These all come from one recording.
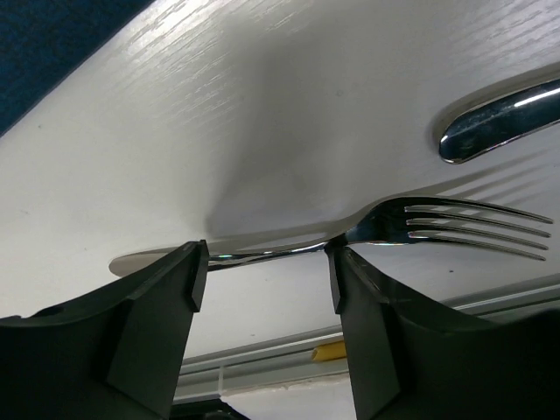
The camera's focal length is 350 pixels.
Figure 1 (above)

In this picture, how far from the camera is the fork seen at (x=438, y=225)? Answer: 13.8 centimetres
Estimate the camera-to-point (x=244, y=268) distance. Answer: 17.2 centimetres
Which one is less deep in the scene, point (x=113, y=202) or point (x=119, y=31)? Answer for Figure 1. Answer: point (x=119, y=31)
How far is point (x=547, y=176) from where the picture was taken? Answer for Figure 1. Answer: 12.1 centimetres
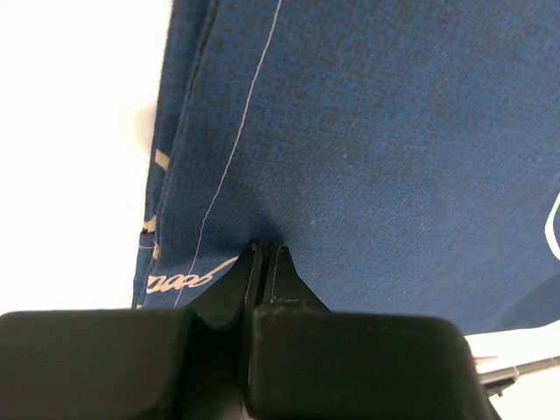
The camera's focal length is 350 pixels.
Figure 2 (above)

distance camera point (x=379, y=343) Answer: 3.2 centimetres
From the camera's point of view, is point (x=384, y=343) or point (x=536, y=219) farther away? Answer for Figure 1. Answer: point (x=536, y=219)
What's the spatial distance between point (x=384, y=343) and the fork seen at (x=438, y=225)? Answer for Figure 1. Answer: 7.7 centimetres
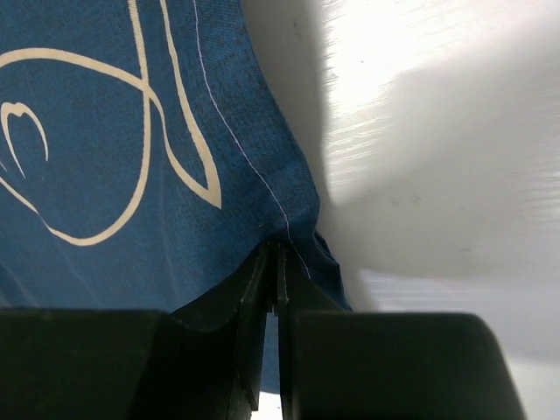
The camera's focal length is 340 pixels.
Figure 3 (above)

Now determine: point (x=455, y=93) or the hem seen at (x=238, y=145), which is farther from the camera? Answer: the hem seen at (x=238, y=145)
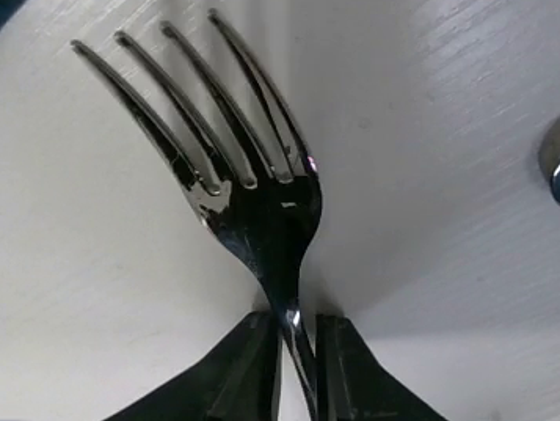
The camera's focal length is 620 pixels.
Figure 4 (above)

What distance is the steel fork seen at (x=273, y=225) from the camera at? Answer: 12.5 centimetres
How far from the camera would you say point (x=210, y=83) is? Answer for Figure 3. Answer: 11.7 centimetres
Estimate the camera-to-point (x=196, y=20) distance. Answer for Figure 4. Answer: 10.2 centimetres
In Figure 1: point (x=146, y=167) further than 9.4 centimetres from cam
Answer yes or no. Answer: yes
